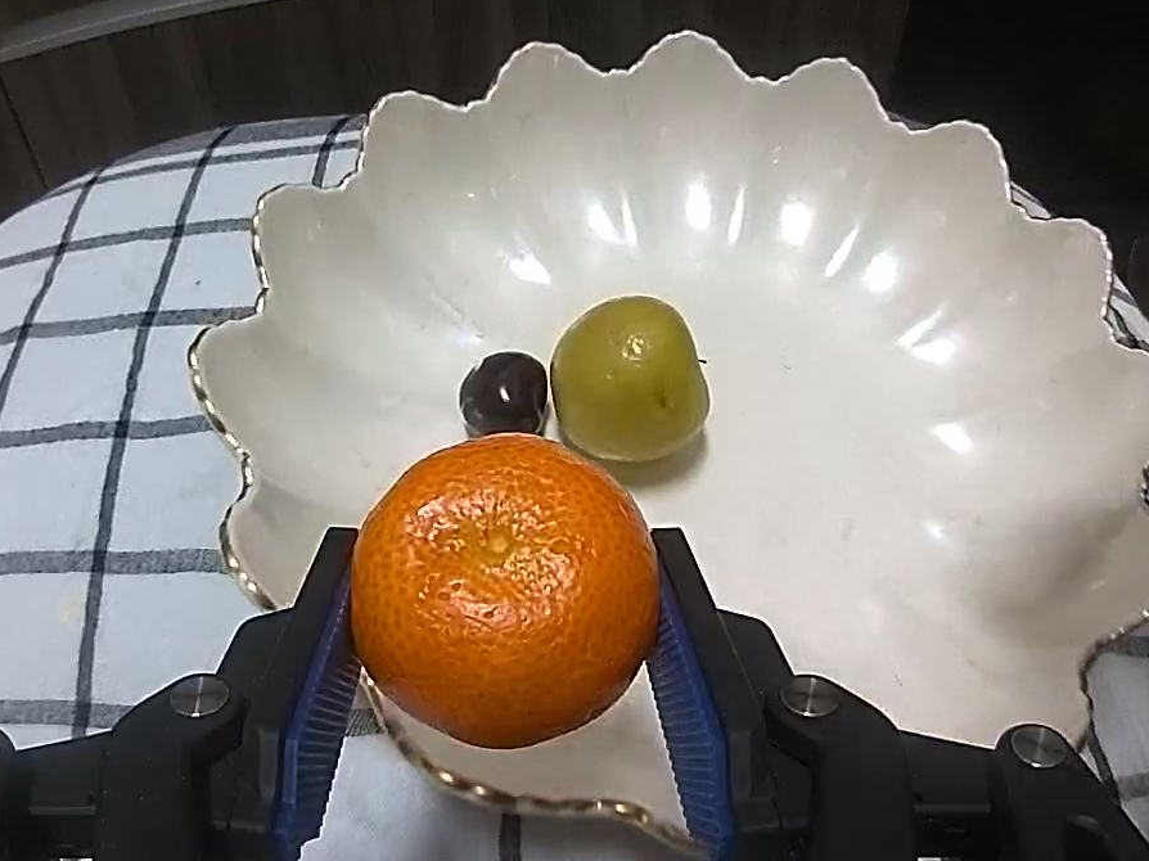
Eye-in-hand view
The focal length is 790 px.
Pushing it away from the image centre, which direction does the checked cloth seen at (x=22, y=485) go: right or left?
left

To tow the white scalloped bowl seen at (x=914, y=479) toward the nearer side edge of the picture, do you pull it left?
no

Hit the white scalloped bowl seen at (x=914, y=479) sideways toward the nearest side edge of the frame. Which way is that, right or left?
right

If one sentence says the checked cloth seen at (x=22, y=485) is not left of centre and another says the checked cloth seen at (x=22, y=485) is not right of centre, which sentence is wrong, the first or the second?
the first

